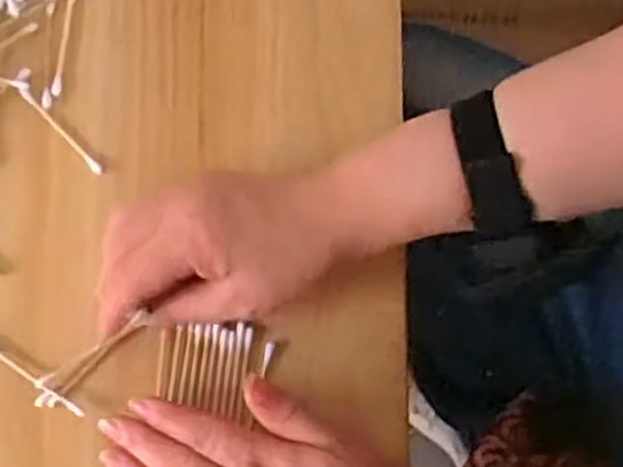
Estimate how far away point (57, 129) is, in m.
0.507
